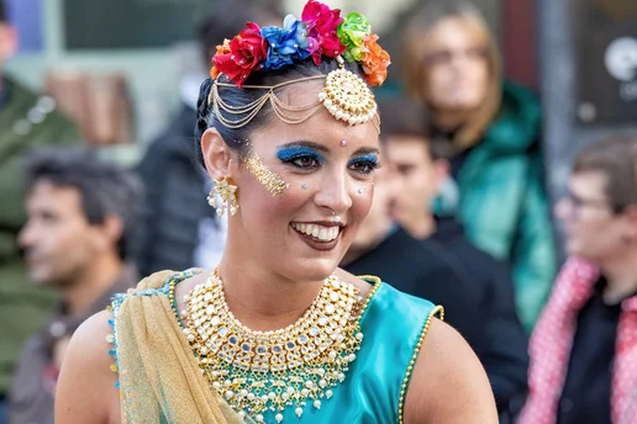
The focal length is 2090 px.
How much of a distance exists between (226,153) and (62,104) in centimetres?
594

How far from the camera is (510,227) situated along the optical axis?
27.6 ft

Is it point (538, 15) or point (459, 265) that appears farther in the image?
point (538, 15)

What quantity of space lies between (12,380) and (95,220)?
3.57 ft

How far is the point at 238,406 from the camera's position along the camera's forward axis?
4094 mm

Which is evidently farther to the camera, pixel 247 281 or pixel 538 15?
pixel 538 15

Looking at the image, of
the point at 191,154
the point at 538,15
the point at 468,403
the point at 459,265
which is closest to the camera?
the point at 468,403

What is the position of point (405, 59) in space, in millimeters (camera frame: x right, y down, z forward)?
(363, -637, 8739)

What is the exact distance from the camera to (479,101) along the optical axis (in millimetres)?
8543

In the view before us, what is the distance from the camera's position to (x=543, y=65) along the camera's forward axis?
9330 millimetres

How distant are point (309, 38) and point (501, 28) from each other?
19.5 feet

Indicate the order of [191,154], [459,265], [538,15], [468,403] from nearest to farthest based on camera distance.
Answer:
[468,403] < [459,265] < [191,154] < [538,15]

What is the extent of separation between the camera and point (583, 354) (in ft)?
21.2

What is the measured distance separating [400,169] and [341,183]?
3.45 metres

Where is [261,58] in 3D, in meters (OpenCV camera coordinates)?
(-0.11, -0.29, 4.00)

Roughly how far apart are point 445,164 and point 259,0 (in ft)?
3.05

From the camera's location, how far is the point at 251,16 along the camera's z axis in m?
7.58

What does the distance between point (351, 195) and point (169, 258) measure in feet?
12.8

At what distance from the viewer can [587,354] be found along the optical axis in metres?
6.43

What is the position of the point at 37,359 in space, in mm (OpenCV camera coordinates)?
(-1008, 529, 7504)

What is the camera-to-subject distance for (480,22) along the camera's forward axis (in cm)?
880

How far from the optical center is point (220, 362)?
4.16 m

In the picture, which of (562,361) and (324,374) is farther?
(562,361)
